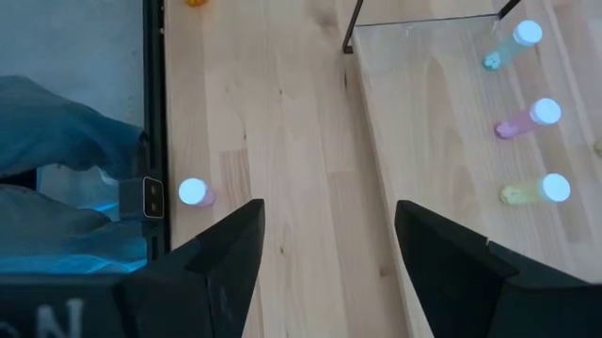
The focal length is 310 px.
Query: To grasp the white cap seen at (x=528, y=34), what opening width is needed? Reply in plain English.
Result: The width across the white cap seen at (x=528, y=34) works out to 2.9 centimeters.
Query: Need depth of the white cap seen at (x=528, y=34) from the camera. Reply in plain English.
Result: From the lens, the white cap seen at (x=528, y=34) is about 32.0 centimeters away.
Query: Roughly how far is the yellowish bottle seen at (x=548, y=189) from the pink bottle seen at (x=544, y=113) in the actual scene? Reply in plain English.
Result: distance from the yellowish bottle seen at (x=548, y=189) to the pink bottle seen at (x=544, y=113) is roughly 7.7 centimeters
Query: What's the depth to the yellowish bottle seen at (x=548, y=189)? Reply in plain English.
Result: The yellowish bottle seen at (x=548, y=189) lies at roughly 28.5 centimeters from the camera.
